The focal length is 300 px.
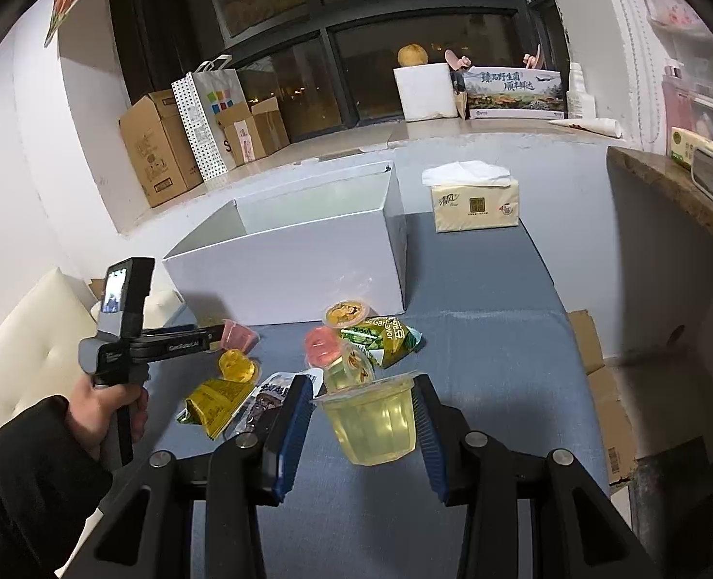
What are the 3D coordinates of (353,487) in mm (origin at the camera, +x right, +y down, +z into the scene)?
(-2, 139, 177)

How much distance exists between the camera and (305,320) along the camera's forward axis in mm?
338

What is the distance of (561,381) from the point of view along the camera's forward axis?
0.645ft

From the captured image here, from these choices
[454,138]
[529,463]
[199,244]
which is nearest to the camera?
[529,463]

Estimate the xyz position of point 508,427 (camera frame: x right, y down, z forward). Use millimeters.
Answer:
(113, 100, 183)

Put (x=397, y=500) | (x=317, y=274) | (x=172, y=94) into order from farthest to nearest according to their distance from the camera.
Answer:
1. (x=172, y=94)
2. (x=317, y=274)
3. (x=397, y=500)

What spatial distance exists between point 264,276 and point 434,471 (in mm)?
273

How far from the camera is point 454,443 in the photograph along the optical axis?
7.4cm

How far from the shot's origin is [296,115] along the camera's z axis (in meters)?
0.998

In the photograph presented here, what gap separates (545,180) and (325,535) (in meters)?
0.639

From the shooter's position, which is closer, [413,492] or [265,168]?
[413,492]

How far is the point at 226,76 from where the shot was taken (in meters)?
0.826

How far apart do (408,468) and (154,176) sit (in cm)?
110.9

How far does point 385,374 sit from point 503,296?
0.508 feet

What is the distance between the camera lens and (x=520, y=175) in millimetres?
484

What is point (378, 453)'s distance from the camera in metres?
0.112

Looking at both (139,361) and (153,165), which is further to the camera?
(153,165)

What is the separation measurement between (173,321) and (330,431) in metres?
0.355

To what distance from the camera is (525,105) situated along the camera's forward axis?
616 millimetres

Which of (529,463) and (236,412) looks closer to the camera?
(529,463)

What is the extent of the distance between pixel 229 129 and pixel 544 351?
3.370 feet

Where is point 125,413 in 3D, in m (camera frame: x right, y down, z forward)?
(-0.226, 0.116, 0.206)

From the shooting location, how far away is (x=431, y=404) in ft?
0.309
